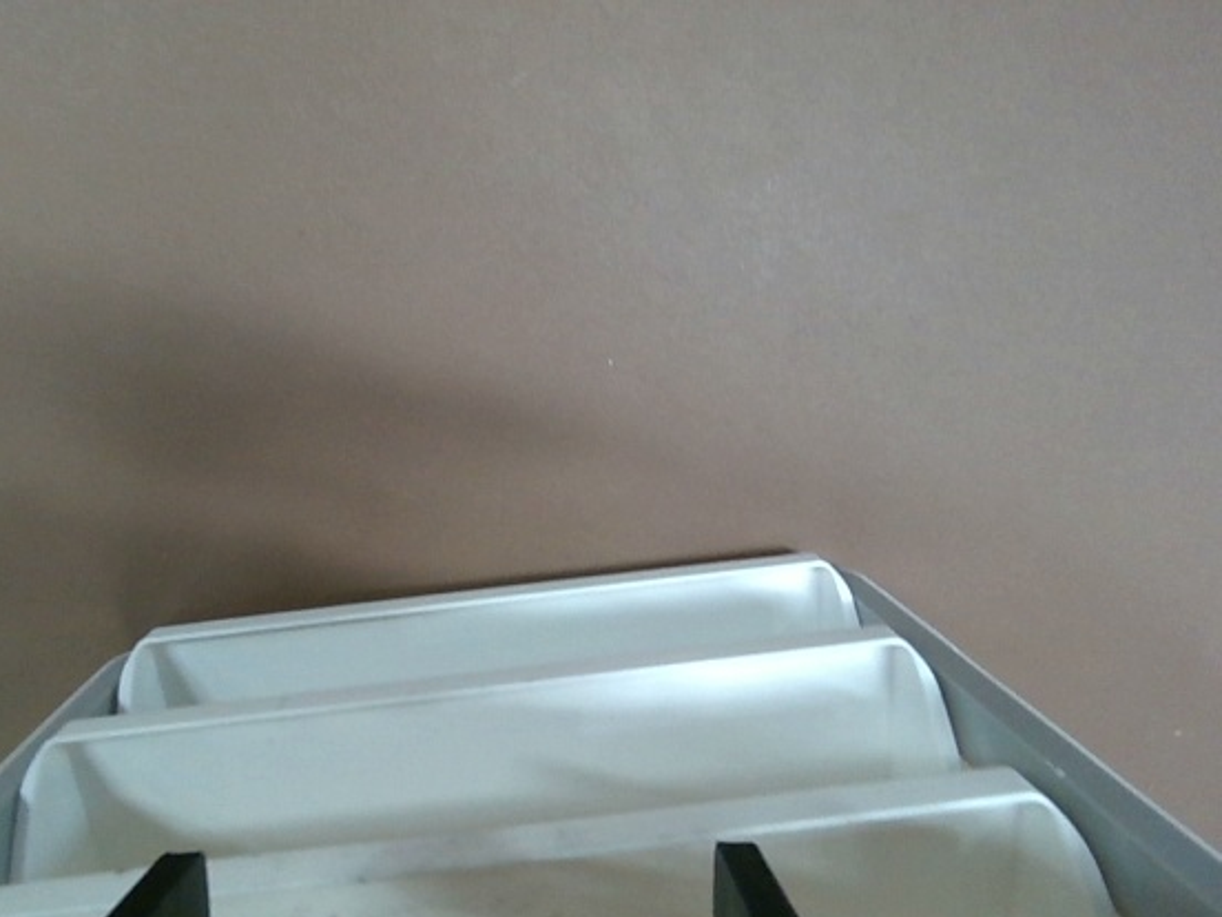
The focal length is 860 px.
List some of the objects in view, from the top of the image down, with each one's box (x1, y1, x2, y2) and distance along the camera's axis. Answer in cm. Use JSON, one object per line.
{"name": "white plastic bin", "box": [117, 554, 859, 711], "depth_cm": 30.7}
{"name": "white plastic bin", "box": [13, 629, 959, 879], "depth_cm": 24.8}

